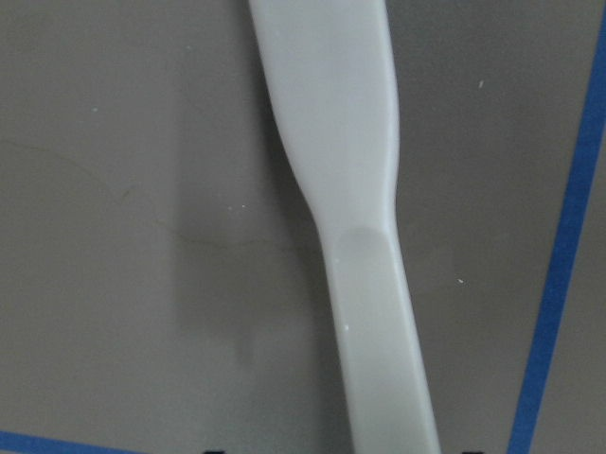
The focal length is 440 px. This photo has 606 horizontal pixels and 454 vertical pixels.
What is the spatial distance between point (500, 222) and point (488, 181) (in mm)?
19

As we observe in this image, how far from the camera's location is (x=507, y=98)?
0.176m

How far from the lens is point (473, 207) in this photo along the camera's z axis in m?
0.184

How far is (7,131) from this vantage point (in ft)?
0.622

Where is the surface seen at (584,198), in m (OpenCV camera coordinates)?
(0.116, -0.011, 0.181)

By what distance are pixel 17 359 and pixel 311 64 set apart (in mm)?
191

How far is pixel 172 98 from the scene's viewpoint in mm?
183

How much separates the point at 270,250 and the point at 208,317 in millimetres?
42

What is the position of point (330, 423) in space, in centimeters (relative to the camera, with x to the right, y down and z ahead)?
(1.2, 9.2, 20.3)

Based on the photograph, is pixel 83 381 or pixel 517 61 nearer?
pixel 517 61

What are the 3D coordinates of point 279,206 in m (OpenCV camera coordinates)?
(-0.010, -0.008, 0.188)

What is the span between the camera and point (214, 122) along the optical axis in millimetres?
184

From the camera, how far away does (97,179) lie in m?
0.191

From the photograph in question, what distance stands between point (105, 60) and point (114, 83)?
0.033 ft

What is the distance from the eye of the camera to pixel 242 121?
183 millimetres

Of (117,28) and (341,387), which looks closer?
(117,28)

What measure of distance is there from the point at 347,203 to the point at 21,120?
0.481 ft

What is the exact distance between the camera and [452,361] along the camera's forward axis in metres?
0.195

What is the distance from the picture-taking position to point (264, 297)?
195 millimetres

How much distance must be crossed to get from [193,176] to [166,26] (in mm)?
62
